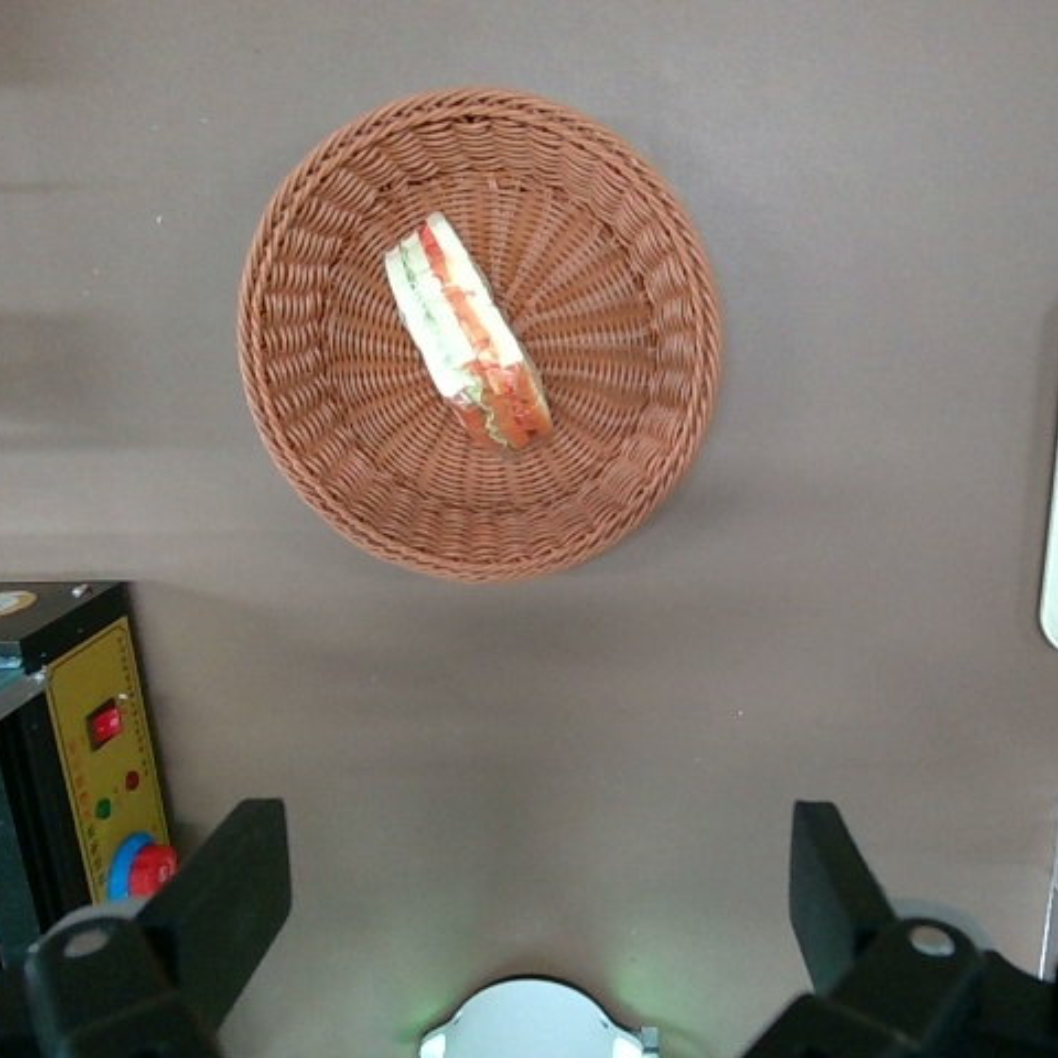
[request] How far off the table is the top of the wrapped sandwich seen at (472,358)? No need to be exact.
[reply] Roughly 14 cm
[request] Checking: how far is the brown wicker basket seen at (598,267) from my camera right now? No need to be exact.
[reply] Roughly 55 cm
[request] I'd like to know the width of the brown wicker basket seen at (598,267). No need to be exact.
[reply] Roughly 29 cm
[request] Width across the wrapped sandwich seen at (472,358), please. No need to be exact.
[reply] Roughly 5 cm
